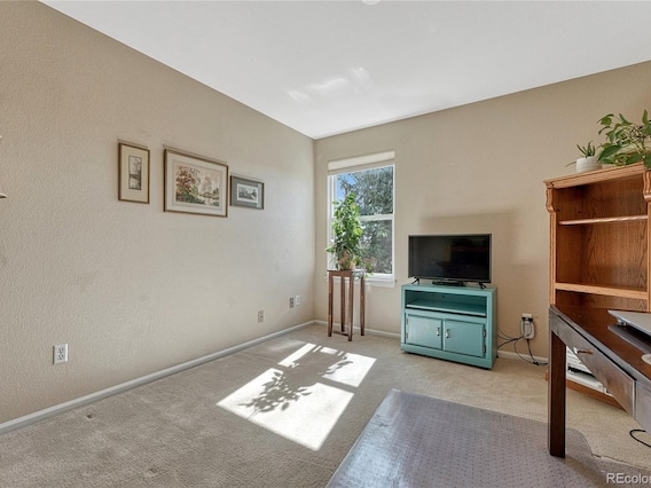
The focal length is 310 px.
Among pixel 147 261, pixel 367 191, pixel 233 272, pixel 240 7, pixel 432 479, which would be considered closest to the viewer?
pixel 432 479

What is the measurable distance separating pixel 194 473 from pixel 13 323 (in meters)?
1.39

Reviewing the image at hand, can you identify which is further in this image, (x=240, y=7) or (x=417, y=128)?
(x=417, y=128)

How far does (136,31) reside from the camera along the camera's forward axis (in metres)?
2.13

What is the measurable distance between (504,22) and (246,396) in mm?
3133

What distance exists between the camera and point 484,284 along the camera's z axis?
3202mm

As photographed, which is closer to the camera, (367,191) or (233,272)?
(233,272)

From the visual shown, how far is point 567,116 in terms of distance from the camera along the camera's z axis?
2852mm

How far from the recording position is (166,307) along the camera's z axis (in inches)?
99.9

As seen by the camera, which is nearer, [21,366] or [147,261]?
[21,366]

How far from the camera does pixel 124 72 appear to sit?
225cm

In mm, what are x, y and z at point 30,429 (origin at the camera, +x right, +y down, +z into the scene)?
(-1734, 1086, 1741)

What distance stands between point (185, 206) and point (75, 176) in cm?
82

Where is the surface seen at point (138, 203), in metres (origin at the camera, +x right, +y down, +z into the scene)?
(-1.47, -0.32, 2.36)

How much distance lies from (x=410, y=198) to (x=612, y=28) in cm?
199

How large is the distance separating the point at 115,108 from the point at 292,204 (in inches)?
84.2

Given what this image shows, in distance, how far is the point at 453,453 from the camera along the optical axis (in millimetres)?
1387

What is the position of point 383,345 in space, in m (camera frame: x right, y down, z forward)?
(0.63, 1.12, 3.43)

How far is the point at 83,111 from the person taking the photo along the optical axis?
203cm

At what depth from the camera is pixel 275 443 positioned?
170 centimetres

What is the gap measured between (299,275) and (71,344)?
2487mm

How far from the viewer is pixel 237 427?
183 centimetres

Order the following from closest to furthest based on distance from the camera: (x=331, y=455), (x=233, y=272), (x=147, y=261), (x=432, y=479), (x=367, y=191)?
(x=432, y=479)
(x=331, y=455)
(x=147, y=261)
(x=233, y=272)
(x=367, y=191)
